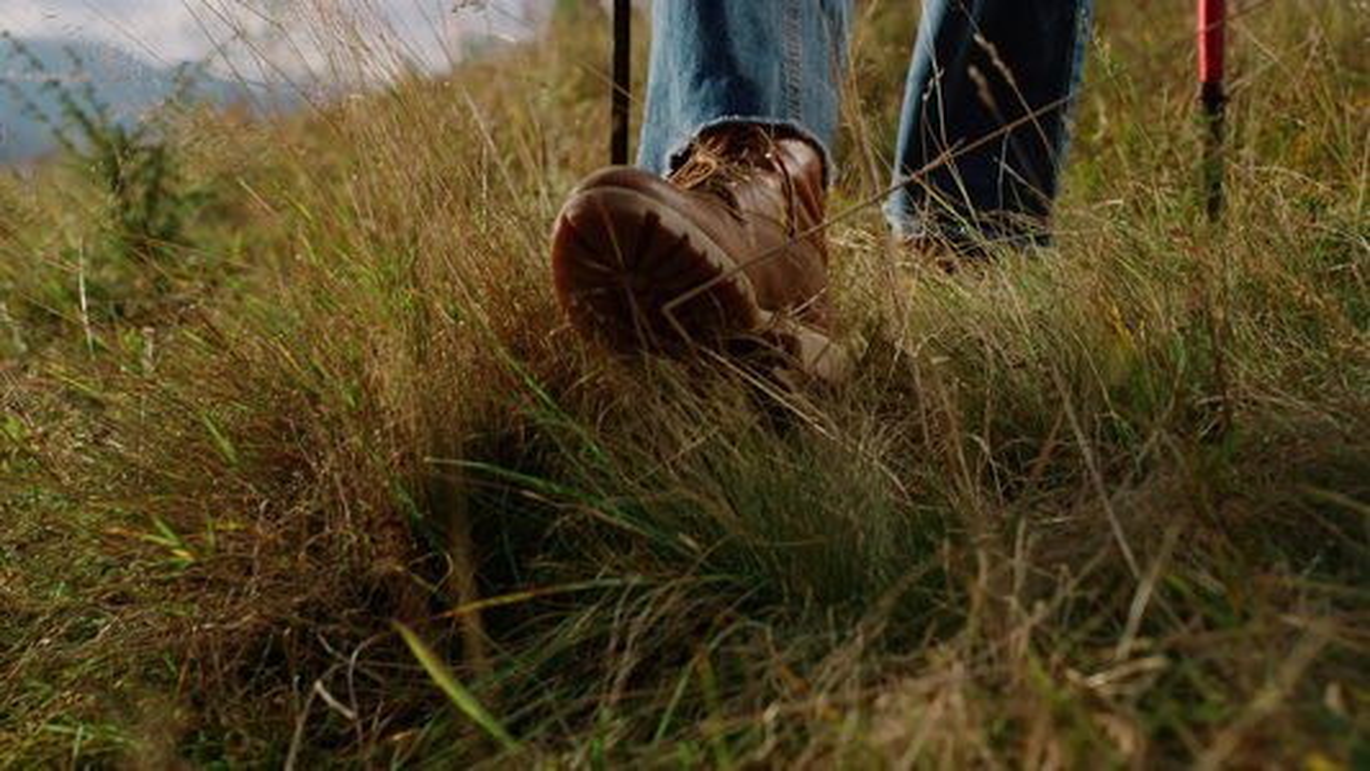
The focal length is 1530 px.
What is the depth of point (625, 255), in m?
0.914
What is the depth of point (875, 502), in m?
0.880
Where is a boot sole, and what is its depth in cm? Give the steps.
Position in the image: (654, 273)
Edge pixels: (556, 232), (841, 368)
Size in pixels = sqrt((841 - 556)^2 + (368 - 232)^2) = 316 px
Real size: about 19.3 cm
Depth = focal length * real size / size in pixels = 1530 * 19.3 / 316 = 93.4 cm
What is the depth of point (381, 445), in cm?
97.9
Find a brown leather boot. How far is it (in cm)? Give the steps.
Position in the image: (702, 253)
Edge pixels: (553, 258), (826, 248)
Size in pixels = sqrt((826 - 553)^2 + (258 - 248)^2) = 273 px
Real size: about 17.2 cm
Depth = focal length * real size / size in pixels = 1530 * 17.2 / 273 = 96.4 cm
